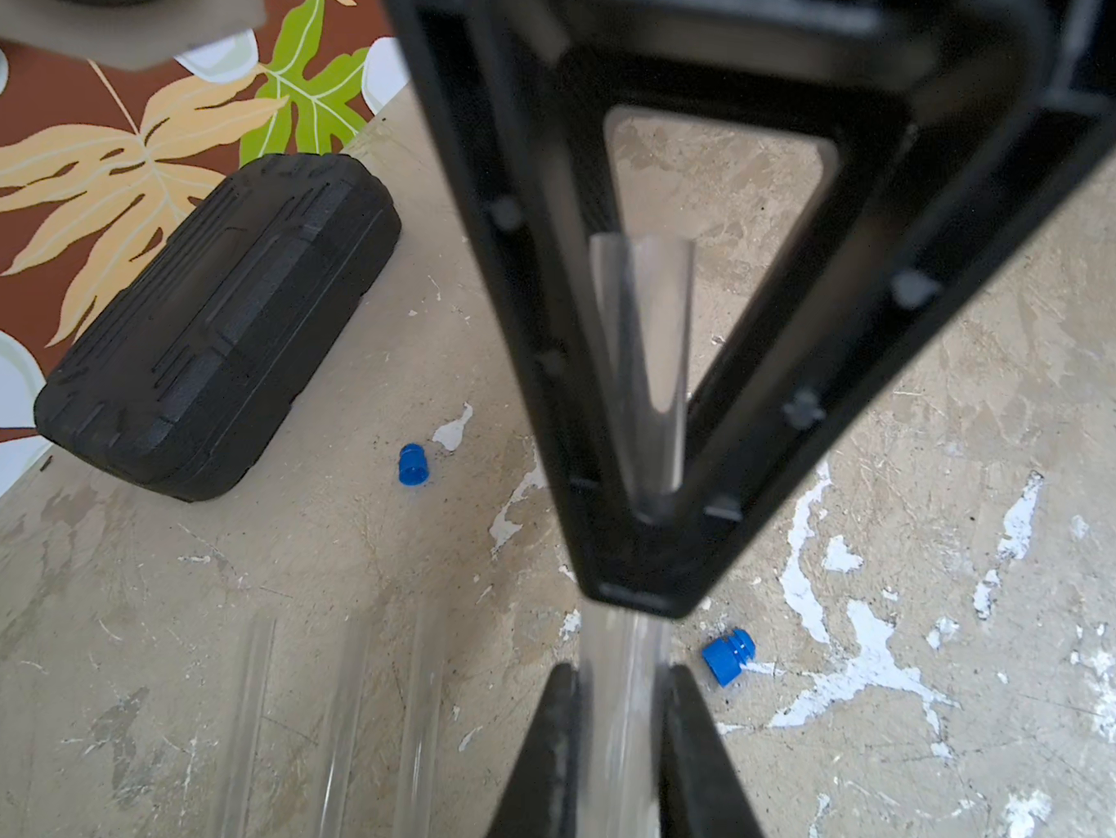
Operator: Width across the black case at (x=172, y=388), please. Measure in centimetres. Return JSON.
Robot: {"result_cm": 14.0}
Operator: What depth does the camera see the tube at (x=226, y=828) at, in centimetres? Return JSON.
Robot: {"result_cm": 25.4}
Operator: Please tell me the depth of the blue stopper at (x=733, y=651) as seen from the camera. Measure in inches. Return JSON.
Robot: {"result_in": 9.1}
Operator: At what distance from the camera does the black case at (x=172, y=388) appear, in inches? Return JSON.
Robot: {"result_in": 12.6}
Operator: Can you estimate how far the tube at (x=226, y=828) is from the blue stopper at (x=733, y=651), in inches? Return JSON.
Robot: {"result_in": 9.7}
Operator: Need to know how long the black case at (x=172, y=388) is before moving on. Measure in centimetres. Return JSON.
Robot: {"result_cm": 23.9}
